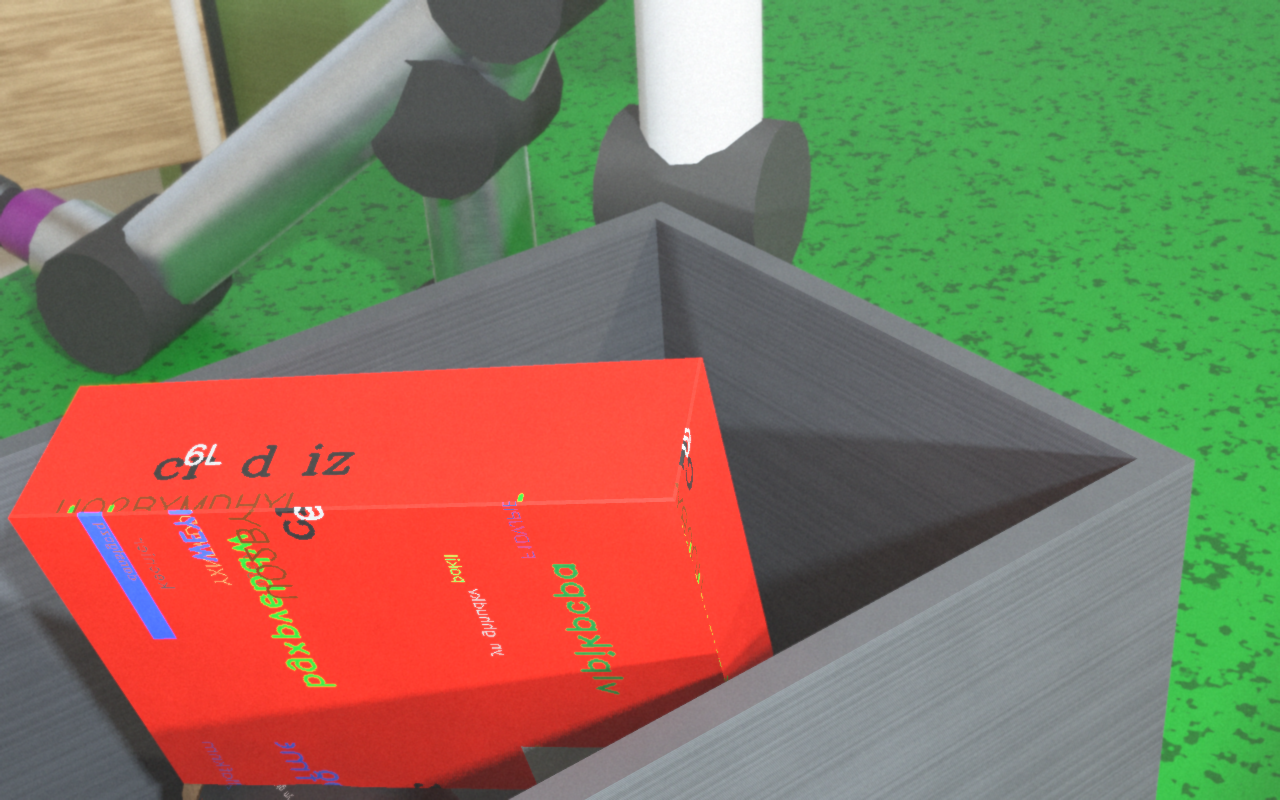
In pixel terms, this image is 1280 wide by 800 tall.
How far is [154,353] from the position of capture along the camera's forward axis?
1.144 m

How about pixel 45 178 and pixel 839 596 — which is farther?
pixel 45 178

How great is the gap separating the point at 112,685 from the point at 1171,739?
18.29 inches

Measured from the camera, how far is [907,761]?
547 millimetres

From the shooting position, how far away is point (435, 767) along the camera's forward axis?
59.3cm

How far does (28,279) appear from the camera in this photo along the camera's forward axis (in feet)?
4.238

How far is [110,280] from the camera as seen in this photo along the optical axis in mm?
1103

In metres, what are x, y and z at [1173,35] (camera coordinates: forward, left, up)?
(1.592, -0.492, 0.336)

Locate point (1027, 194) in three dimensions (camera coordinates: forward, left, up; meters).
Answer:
(1.308, -0.294, 0.156)

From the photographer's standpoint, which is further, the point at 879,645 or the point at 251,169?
the point at 251,169

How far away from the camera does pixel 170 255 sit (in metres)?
1.108

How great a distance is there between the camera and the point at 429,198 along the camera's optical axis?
42.51 inches

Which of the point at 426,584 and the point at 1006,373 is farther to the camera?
the point at 1006,373

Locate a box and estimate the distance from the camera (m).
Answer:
(400, 566), 0.517 m

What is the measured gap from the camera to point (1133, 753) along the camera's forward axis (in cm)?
63.5

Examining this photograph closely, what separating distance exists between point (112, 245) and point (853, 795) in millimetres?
741

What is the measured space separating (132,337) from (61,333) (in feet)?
0.193

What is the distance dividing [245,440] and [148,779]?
26.2cm
